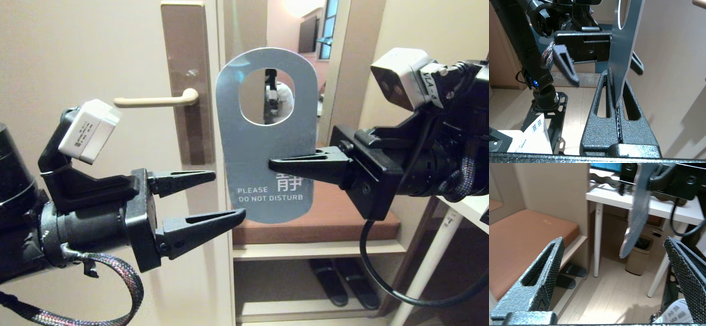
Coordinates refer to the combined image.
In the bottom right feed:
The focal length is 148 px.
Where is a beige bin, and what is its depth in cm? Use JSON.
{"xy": [638, 262], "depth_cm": 121.1}
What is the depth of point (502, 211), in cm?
89.6
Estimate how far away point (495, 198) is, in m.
0.87
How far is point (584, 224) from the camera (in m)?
0.93
